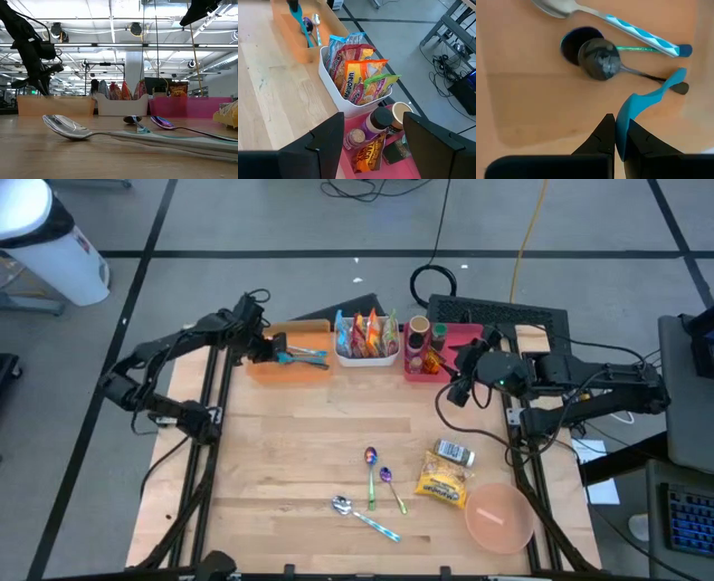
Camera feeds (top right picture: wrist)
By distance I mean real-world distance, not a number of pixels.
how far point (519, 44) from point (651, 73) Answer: Approximately 14.2 centimetres.
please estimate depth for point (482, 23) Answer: Close to 11.5 centimetres.
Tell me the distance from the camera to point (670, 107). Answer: About 21.5 centimetres from the camera.
